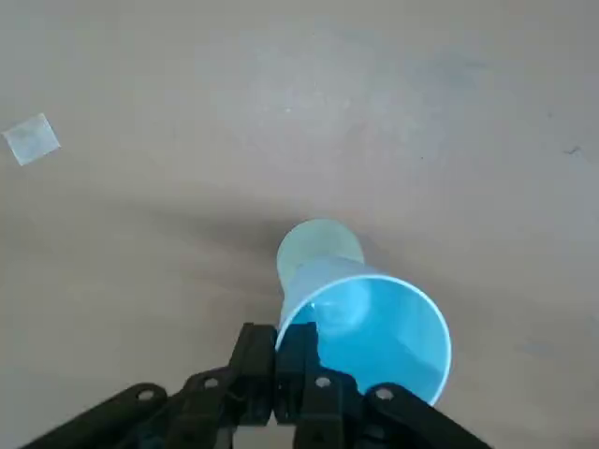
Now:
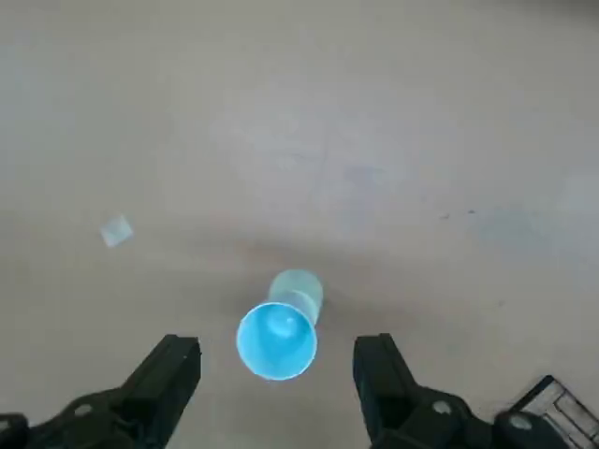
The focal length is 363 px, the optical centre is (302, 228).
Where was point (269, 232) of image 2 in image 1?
[284, 156]
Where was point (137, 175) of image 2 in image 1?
[67, 43]
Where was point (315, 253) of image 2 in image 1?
[357, 195]
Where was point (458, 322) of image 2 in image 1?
[564, 317]
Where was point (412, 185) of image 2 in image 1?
[525, 94]
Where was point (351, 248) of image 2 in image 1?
[415, 191]
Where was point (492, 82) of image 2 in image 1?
out of view
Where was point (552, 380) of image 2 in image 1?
out of view
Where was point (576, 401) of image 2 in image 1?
out of view
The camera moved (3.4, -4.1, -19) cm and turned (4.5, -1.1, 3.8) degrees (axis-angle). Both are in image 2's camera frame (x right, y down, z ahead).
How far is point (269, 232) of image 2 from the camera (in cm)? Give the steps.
In image 1: (284, 156)
Lens distortion: small
Without the rotation = (284, 156) rotated by (-4.5, 1.1, -3.8) degrees = (287, 186)
Parallax in y = 186 - 232 = -46 px
Pixels from centre = 186 - 228 = -42 px
Depth = (focal length * move down - pixels from centre * move ahead) / parallax = (363 * (-4.1) - (-42) * (-19)) / (-46) = (-1488.3 - 798) / (-46) = -2286.3 / (-46) = 49.7 cm
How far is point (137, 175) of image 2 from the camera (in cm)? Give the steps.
In image 1: (67, 43)
Lens distortion: small
Without the rotation = (67, 43) rotated by (-4.5, 1.1, -3.8) degrees = (74, 94)
Parallax in y = 94 - 175 = -81 px
Pixels from centre = 94 - 228 = -134 px
Depth = (focal length * move down - pixels from centre * move ahead) / parallax = (363 * (-4.1) - (-134) * (-19)) / (-81) = (-1488.3 - 2546) / (-81) = -4034.3 / (-81) = 49.8 cm
